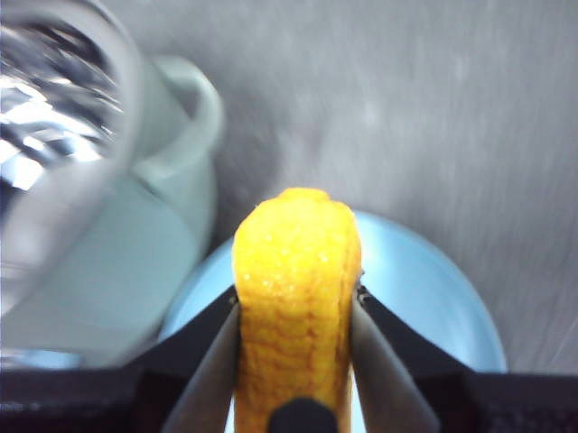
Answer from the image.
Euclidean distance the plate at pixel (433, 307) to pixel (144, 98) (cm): 21.2
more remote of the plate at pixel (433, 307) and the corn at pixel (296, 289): plate
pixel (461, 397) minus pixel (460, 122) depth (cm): -26.3
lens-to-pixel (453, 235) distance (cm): 28.9
